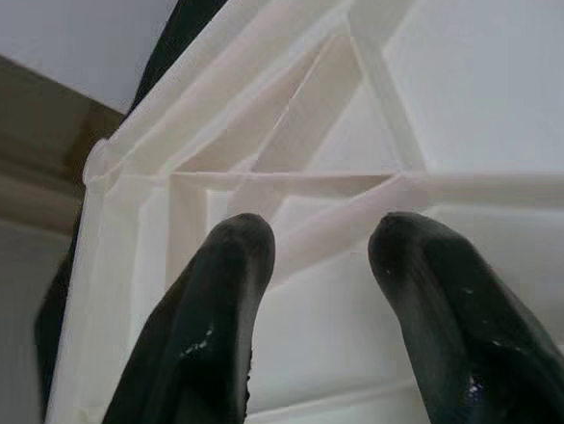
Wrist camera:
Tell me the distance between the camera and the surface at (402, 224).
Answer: Approximately 8.7 centimeters.
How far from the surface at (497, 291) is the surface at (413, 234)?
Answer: Approximately 2.1 centimeters.
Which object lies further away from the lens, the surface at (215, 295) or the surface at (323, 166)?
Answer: The surface at (323, 166).
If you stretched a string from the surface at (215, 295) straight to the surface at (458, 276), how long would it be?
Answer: Approximately 4.2 centimeters.
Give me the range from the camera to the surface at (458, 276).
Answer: Approximately 6.6 centimeters.
